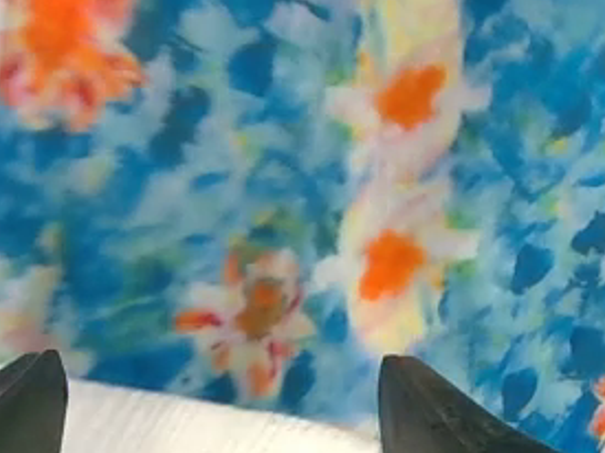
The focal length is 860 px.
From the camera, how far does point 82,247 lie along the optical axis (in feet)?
0.604

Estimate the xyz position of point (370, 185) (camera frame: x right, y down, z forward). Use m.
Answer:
(0.015, -0.009, 0.202)

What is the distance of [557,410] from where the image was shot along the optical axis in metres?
0.217

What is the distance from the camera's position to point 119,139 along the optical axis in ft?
0.602

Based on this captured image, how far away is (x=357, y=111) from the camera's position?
197mm

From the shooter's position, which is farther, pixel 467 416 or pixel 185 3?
pixel 185 3

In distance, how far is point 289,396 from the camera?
20.6 cm

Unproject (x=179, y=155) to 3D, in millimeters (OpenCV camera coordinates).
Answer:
(-27, -16, 189)

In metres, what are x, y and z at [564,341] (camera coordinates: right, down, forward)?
(0.064, 0.028, 0.213)

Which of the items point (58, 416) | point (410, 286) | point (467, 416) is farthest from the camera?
point (410, 286)

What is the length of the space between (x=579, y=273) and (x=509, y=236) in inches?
0.80

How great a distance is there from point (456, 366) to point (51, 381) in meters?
0.104

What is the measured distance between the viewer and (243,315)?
7.79 inches

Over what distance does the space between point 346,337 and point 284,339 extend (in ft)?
0.051

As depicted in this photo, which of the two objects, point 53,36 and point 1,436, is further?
point 53,36

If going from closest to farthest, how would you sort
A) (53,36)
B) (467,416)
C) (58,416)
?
(467,416) < (58,416) < (53,36)

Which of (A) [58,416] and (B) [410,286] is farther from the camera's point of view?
(B) [410,286]

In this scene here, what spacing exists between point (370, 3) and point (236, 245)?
6.1 centimetres

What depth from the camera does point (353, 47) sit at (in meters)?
0.194

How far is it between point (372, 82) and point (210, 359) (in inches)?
2.86

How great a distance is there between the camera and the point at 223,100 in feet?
0.625

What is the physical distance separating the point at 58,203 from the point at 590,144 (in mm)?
119

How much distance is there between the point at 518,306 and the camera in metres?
0.209
